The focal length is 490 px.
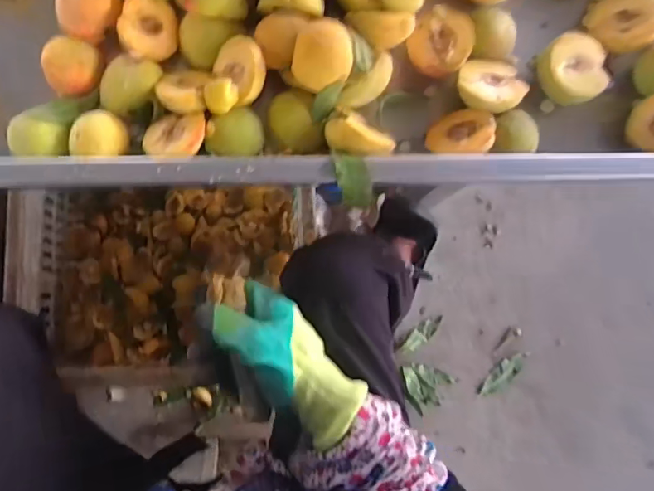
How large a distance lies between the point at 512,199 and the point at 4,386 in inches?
32.45

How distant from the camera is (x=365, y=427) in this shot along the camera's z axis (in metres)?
0.371

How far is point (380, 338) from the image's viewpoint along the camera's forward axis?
1.448 ft

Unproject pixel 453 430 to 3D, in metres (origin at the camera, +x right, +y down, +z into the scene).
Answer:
(0.218, 0.322, 0.875)

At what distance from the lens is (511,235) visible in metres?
0.915

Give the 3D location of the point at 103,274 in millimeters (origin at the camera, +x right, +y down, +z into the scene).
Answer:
(-299, 38, 627)

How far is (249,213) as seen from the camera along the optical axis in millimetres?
668

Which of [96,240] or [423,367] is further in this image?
[423,367]

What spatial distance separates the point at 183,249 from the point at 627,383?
2.723 feet

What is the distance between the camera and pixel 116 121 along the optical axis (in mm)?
433

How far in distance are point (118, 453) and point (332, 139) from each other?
0.378 metres

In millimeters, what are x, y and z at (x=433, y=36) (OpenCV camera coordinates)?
(101, -201, 469)

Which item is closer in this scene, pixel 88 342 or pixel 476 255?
pixel 88 342

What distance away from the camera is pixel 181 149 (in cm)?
41.9

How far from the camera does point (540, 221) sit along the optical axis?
92.9 centimetres

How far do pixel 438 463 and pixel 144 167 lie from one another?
13.09 inches

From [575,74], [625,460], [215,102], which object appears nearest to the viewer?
[215,102]

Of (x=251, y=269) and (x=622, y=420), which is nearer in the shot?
(x=251, y=269)

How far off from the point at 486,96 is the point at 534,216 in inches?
20.58

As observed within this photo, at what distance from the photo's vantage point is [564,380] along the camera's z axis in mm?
939

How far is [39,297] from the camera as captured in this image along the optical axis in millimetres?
579

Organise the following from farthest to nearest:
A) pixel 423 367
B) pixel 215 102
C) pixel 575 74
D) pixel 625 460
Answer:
pixel 625 460 → pixel 423 367 → pixel 575 74 → pixel 215 102

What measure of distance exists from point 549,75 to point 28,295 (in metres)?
0.615
